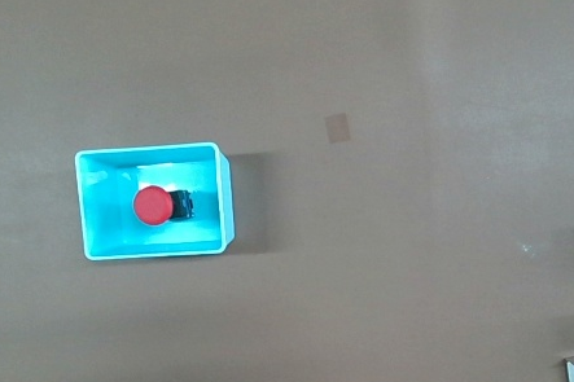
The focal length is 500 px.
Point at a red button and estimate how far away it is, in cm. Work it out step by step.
Location: (153, 201)
Opposite edges: (134, 205), (172, 205)
Apparent size = 172 − 134 = 38 px
Physical size ≈ 3.8 cm
Distance from the camera = focal length × physical size / apparent size = 500 × 3.8 / 38 = 50.0 cm
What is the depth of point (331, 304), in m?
0.568
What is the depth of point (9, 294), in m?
0.581
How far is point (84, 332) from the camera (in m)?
0.582
